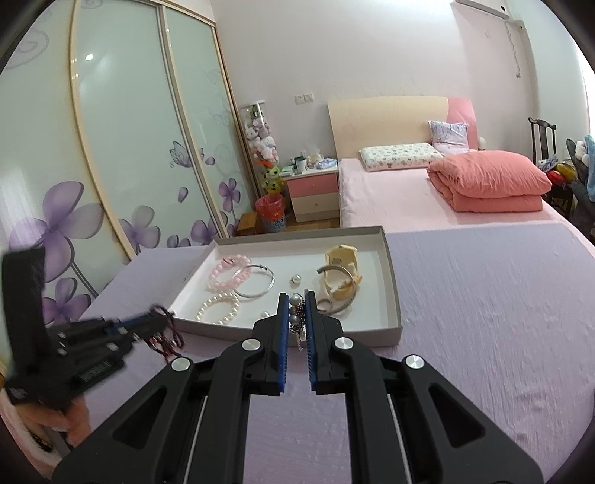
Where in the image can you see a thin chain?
(296, 320)

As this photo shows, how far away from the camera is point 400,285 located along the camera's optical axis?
287mm

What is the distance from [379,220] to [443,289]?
82.0 cm

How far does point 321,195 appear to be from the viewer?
6.395 ft

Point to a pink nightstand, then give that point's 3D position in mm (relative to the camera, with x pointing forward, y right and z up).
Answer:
(314,194), at (1956, 154, 414)

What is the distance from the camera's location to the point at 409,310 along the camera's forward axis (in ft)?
0.812

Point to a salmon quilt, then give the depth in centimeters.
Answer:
[491,186], 77.8 centimeters

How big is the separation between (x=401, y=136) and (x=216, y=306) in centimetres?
209.3

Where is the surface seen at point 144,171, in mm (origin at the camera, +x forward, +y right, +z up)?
(988, -812, 375)

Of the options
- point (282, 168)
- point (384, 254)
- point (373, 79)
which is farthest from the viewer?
point (282, 168)

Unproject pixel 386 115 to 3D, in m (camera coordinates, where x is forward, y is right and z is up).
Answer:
(1.721, 0.806, 1.132)

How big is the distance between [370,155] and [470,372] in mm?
1781

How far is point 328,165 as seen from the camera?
1.890m

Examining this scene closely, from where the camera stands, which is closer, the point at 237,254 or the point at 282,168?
the point at 237,254

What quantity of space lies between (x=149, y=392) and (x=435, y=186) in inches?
59.10

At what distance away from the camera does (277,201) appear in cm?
209.5

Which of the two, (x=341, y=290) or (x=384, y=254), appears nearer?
(x=341, y=290)

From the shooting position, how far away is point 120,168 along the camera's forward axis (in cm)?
82.5

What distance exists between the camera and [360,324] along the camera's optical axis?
249 millimetres

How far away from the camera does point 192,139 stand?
1321 mm
